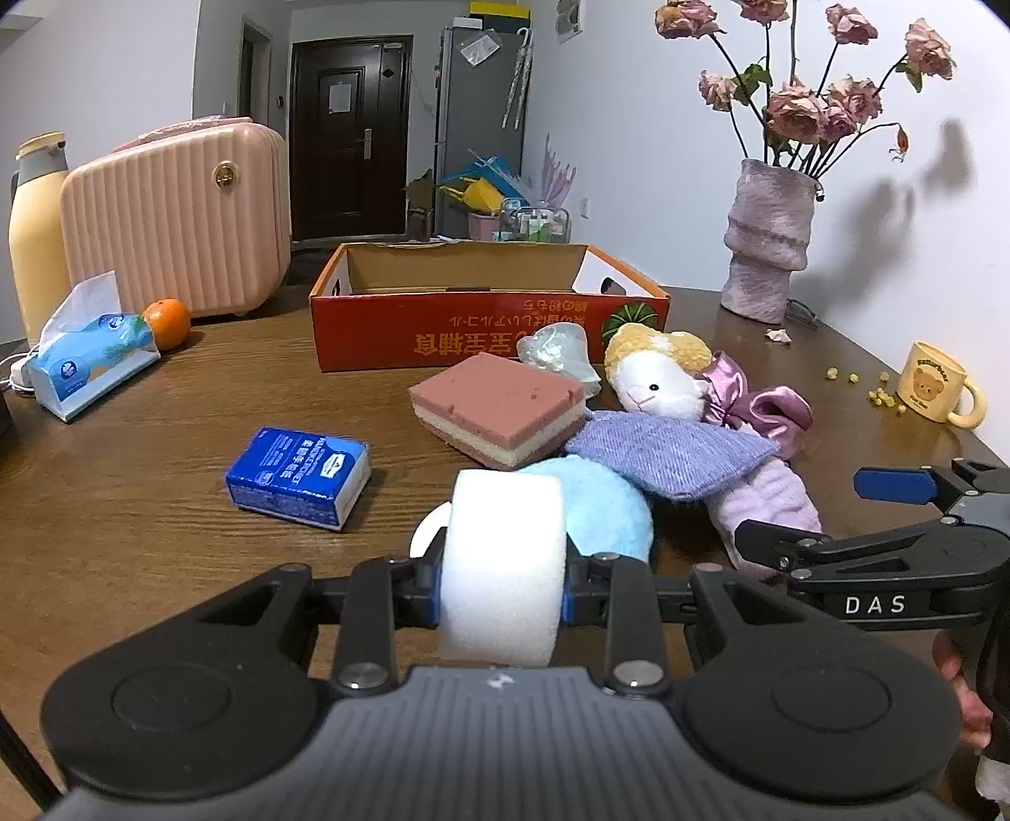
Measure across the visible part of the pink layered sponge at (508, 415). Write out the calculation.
True span ≈ 11.3 cm
Opposite edges: (413, 386), (571, 435)
Span in pixels = √((571 − 413)² + (435 − 386)²) = 165 px
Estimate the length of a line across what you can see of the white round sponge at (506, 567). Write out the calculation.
True span ≈ 2.8 cm
Opposite edges: (443, 562), (564, 573)
Span in pixels = √((564 − 443)² + (573 − 562)²) = 121 px
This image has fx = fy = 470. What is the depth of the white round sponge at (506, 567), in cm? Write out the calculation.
Distance from the camera = focal length × true span / span in pixels = 470 × 2.8 / 121 = 10.9 cm
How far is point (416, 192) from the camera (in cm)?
405.2
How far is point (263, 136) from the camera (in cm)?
40.7
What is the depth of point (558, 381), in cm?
30.6
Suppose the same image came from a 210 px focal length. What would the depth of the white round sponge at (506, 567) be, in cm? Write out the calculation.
Distance from the camera = focal length × true span / span in pixels = 210 × 2.8 / 121 = 4.9 cm
